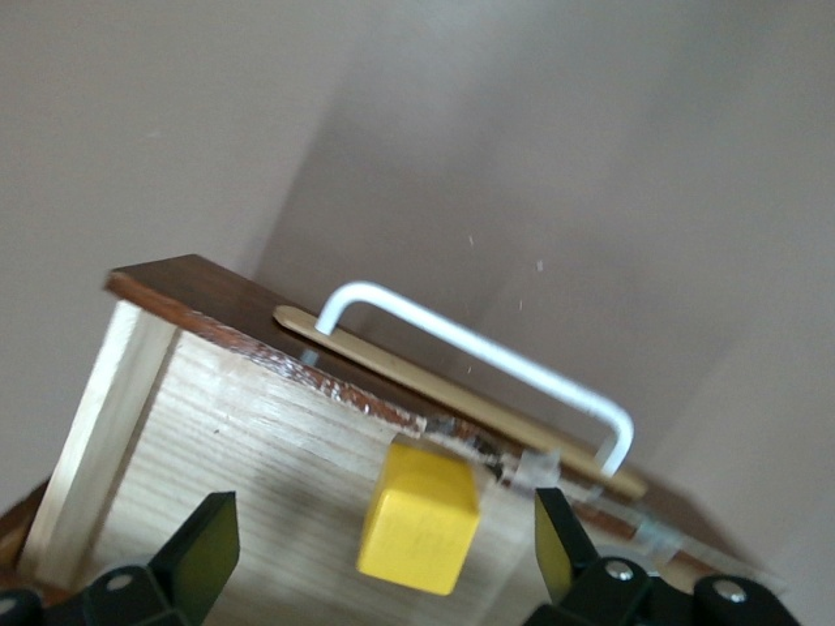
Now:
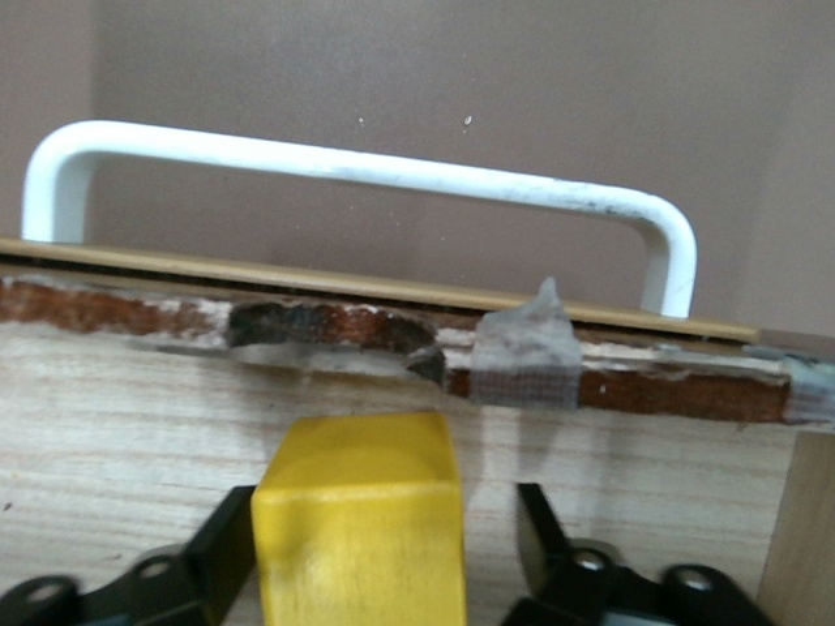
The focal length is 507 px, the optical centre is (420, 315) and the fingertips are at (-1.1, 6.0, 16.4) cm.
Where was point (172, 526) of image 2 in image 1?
[300, 473]
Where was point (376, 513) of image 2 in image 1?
[437, 516]
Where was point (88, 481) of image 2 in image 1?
[264, 434]
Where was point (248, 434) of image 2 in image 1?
[362, 441]
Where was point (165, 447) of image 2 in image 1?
[314, 431]
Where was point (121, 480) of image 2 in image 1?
[283, 440]
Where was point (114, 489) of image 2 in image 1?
[276, 443]
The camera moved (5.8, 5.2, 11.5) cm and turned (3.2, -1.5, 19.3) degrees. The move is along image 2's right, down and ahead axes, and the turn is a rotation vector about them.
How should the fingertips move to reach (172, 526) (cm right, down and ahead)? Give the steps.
Match in image 1: (300, 473)
Lens distortion: small
With the camera's turn undone = (300, 473) rotated by (-3.2, 1.5, -19.3) degrees = (376, 533)
Parallax in x = 376 − 172 = 204 px
Pixels from centre = 376 − 420 = -44 px
Depth = (focal length × move right − pixels from centre × move ahead) ÷ parallax = (507 × 5.8 − (-44) × 11.5) ÷ 204 = (2940.6 − (-506)) ÷ 204 = 3446.6 ÷ 204 = 16.9 cm
Right of the camera = (x − centre x) × depth ÷ focal length = (172 − 420) × 16.9 ÷ 507 = -8.3 cm
Down from the camera = (y − centre y) × depth ÷ focal length = (526 − 315) × 16.9 ÷ 507 = 7.0 cm
Offset = (right, down, depth) − fingertips = (-8.3, 7.0, 16.9) − (-1.1, 6.0, 16.4) = (-7.2, 1.0, 0.5) cm
Between the fingers? no
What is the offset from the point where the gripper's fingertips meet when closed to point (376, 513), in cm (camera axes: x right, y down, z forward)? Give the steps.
Match in image 1: (437, 516)
Lens distortion: small
With the camera's turn undone = (437, 516) rotated by (-3.2, 1.5, -19.3) degrees = (523, 530)
Parallax in x = 523 − 376 = 147 px
Pixels from centre = 523 − 420 = 103 px
Depth = (focal length × move right − pixels from centre × move ahead) ÷ parallax = (507 × 5.8 − 103 × 11.5) ÷ 147 = (2940.6 − 1184.5) ÷ 147 = 1756.1 ÷ 147 = 11.9 cm
Right of the camera = (x − centre x) × depth ÷ focal length = (376 − 420) × 11.9 ÷ 507 = -1.0 cm
Down from the camera = (y − centre y) × depth ÷ focal length = (513 − 315) × 11.9 ÷ 507 = 4.6 cm
Offset = (right, down, depth) − fingertips = (-1.0, 4.6, 11.9) − (-1.1, 6.0, 16.4) = (0.1, -1.4, -4.5) cm
Between the fingers? maybe
